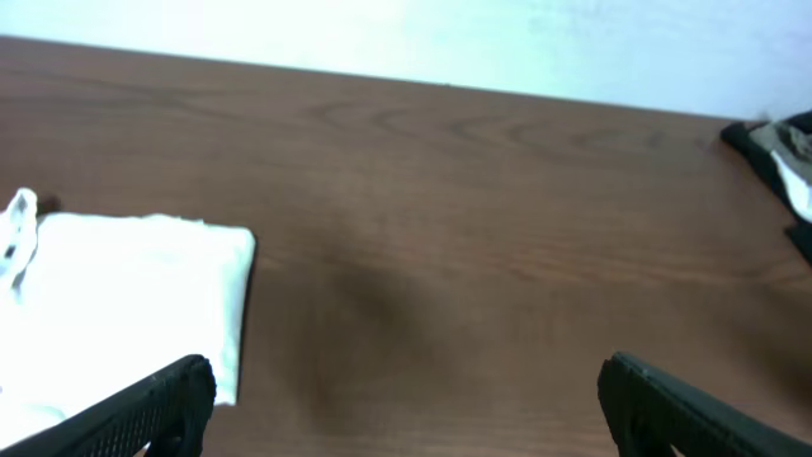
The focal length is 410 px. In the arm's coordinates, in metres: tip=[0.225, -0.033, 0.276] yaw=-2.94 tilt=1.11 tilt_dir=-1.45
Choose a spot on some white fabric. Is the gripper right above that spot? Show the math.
White fabric: at (124, 300)
Going straight down, the gripper lands: below the picture
Error right in the picture ≈ -0.198 m
Error up in the picture ≈ 0.126 m
Picture right, in the arm's axes = (cos(yaw), sin(yaw)) = (cos(-2.94), sin(-2.94)) = (-0.980, -0.200)
Picture up, in the arm's axes = (-sin(yaw), cos(yaw)) = (0.200, -0.980)
Move = error right × picture right + error up × picture up = -0.198 × (-0.980, -0.200) + 0.126 × (0.200, -0.980) = (0.219, -0.084) m
New position = tip + move = (0.225, -0.033) + (0.219, -0.084) = (0.444, -0.117) m
Distance to move = √(0.219² + (-0.084)²) = 0.235 m
Lined up (within 0.02 m)? 0.235 ≥ 0.02, so no
